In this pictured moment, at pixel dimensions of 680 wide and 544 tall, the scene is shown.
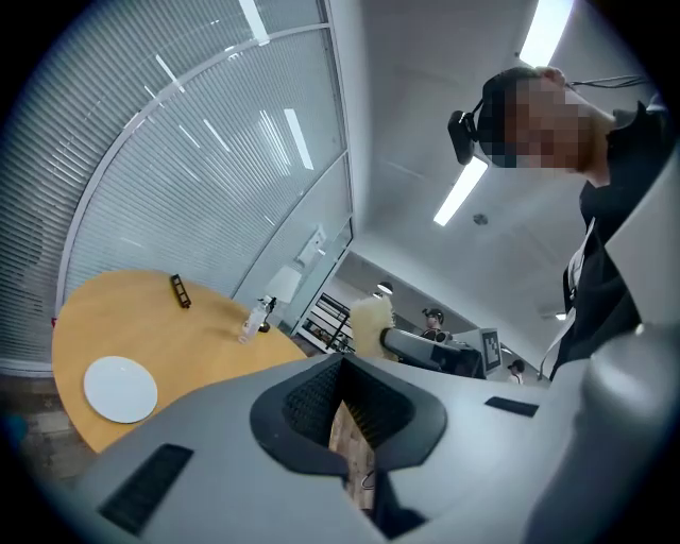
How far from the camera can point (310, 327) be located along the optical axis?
405.2 centimetres

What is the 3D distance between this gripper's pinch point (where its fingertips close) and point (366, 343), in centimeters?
21.5

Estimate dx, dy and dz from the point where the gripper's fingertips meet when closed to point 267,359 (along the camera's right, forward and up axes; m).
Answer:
(-0.307, 0.471, -0.308)

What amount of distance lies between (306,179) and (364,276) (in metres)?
3.948

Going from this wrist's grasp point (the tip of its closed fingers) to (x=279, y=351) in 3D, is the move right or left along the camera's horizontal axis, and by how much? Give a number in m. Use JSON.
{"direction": "left", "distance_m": 0.301}

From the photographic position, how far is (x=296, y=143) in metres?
0.903

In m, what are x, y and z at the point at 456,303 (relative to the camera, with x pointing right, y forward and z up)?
(2.539, 3.019, -0.681)

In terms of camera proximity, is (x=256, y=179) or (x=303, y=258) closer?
(x=256, y=179)

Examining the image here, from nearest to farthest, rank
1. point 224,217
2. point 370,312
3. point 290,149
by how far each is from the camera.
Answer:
point 370,312, point 224,217, point 290,149

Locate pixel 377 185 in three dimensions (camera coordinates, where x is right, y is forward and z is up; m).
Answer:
(0.641, 2.485, 1.473)

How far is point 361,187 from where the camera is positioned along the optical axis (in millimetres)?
2138

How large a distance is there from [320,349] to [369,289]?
2.628 m

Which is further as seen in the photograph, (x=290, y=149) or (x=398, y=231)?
(x=398, y=231)

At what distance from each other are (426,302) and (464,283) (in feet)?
5.289

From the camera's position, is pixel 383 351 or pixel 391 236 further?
pixel 391 236

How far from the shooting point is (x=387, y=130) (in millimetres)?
1539

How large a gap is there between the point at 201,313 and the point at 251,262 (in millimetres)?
646

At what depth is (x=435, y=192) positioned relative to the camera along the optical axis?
202.0 centimetres

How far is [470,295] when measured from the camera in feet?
10.088

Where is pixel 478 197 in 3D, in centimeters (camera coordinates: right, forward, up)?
(187.6, 164.9, 101.8)

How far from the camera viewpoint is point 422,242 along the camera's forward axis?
10.220 ft

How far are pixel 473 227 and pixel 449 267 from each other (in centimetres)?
126.9

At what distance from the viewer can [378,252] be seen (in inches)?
128.52

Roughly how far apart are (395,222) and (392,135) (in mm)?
1743

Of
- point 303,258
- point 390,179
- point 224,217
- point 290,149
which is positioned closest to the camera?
point 224,217

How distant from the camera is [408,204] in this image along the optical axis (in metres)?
2.515

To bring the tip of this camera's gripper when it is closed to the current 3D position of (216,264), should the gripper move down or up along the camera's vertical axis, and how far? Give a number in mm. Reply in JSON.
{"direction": "up", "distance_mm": 104}
